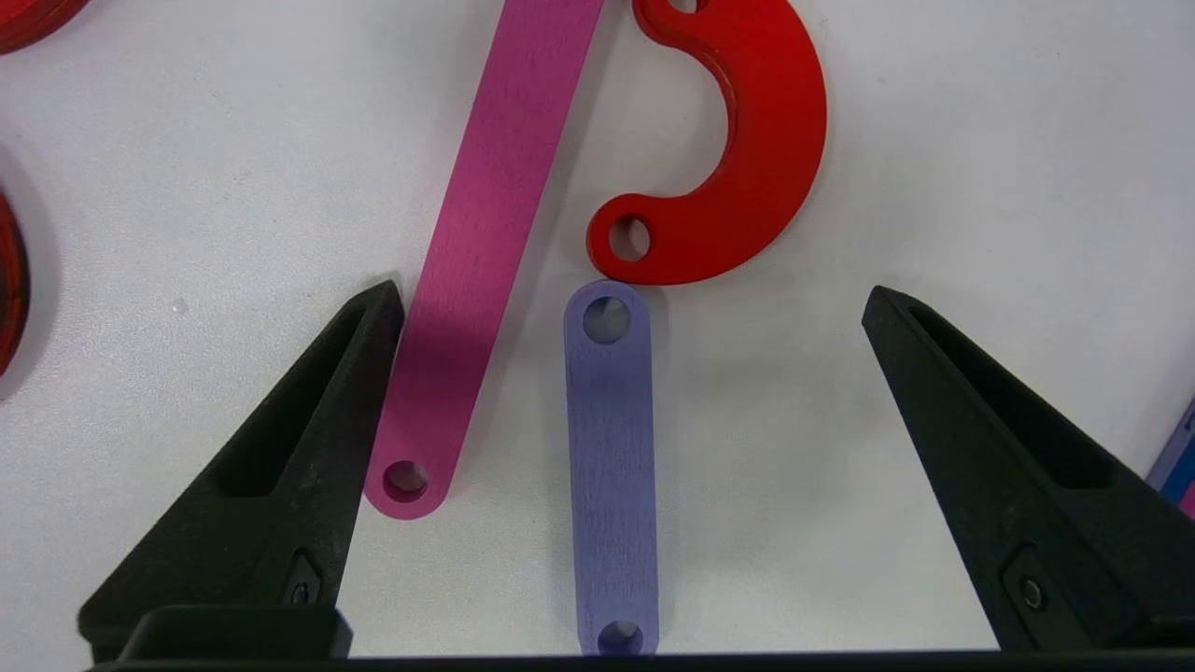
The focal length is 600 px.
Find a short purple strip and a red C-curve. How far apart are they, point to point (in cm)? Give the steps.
Short purple strip: at (611, 466), depth: about 12.9 cm
Red C-curve: at (747, 160), depth: about 12.5 cm
Offset in the image plane: about 7.1 cm
Depth offset = 12.9 - 12.5 = 0.4 cm
Straight-line distance = sqrt(offset in the image plane^2 + depth offset^2) = sqrt(7.1^2 + 0.4^2) = 7.1 cm
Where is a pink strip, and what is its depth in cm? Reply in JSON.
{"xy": [486, 233], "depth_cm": 12.0}
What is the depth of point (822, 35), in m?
0.13
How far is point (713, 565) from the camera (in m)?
0.14
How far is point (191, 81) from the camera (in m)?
0.12
